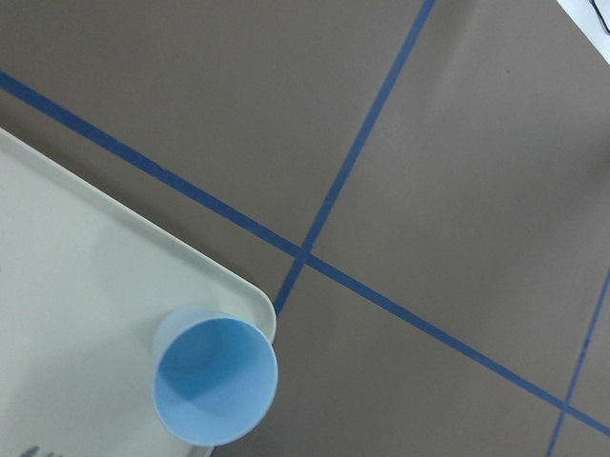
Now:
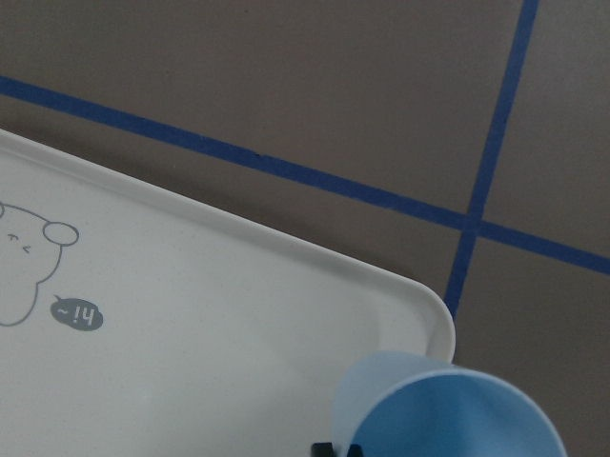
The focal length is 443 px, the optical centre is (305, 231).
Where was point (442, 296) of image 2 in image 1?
[272, 300]
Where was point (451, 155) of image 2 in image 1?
[299, 204]
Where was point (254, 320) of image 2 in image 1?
[128, 294]
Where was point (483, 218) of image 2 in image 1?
[311, 252]
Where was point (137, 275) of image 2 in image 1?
[36, 240]
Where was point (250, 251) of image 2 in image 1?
[137, 241]
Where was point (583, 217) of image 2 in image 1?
[372, 265]
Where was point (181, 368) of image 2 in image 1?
[57, 323]
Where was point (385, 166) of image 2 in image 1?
[253, 200]
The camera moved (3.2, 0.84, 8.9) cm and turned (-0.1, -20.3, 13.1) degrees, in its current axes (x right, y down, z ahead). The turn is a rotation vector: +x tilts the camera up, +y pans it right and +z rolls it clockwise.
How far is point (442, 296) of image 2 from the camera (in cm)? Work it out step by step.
Same point in image 1: (272, 300)
Lens distortion: small
Corrected for the turn = (272, 300) rotated by (0.1, 20.3, -13.1) degrees = (449, 290)
Disparity in x = 449 − 442 = 7 px, too small to triangulate
Depth by eye ≈ 26.2 cm
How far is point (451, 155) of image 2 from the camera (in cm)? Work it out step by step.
Same point in image 1: (299, 204)
Lens distortion: small
Corrected for the turn = (299, 204) rotated by (0.1, 20.3, -13.1) degrees = (454, 185)
Disparity in y = 185 − 155 = 30 px
Pixels from centre = 185 − 231 = -46 px
Depth = (focal length × move down − pixels from centre × move ahead) ÷ disparity = (443 × 0.84 − (-46) × 8.9) ÷ 30 = (372.12 − (-409.4)) ÷ 30 = 781.52 ÷ 30 = 26.1 cm
